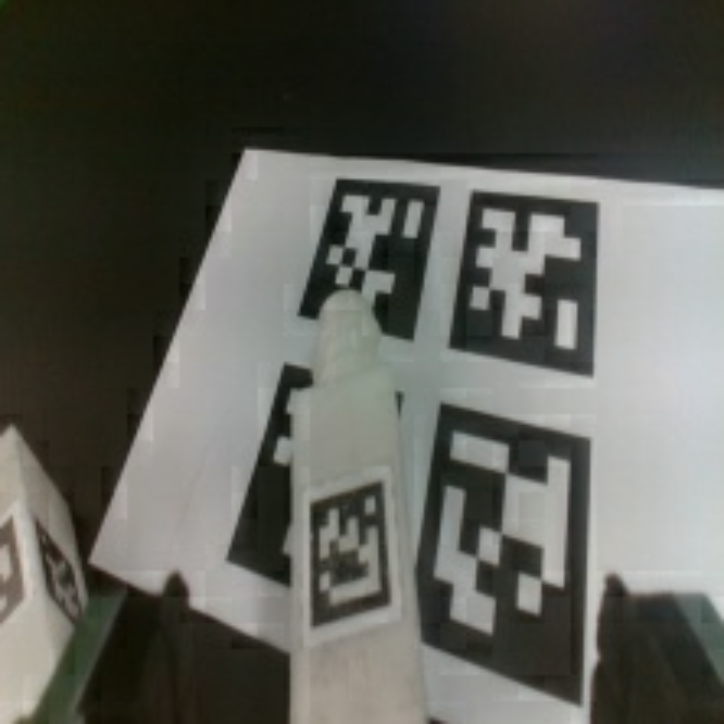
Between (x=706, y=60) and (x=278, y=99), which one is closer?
(x=706, y=60)

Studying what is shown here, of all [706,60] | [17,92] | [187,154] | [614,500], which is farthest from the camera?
[17,92]

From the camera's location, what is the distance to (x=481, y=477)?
0.16 m

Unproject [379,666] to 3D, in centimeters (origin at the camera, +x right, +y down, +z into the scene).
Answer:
(0.4, 3.9, 11.7)

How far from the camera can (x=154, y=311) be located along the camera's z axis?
0.723 ft

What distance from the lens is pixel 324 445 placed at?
142 millimetres

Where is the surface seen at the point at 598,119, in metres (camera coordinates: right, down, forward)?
(0.097, -0.056, 0.211)

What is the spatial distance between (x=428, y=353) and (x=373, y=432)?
0.162 feet

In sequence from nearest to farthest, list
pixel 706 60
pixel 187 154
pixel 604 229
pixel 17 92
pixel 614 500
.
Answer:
1. pixel 614 500
2. pixel 604 229
3. pixel 706 60
4. pixel 187 154
5. pixel 17 92

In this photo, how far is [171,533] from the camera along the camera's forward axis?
17.7 cm

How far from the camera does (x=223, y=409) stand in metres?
0.19

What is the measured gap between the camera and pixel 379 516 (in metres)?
0.13

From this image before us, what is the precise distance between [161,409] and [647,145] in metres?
0.20

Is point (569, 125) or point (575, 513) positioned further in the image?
point (569, 125)

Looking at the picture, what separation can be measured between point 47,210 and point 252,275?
127mm

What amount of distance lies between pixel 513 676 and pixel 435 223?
10.5cm

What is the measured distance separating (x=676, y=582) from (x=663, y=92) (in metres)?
0.12

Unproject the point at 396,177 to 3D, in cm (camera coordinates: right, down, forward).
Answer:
(1.5, -4.5, 22.2)

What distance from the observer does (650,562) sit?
0.467 feet

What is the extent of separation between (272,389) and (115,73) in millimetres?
188

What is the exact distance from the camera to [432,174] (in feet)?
0.71

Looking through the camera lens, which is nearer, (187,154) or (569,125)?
(569,125)

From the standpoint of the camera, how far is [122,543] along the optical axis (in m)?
0.18
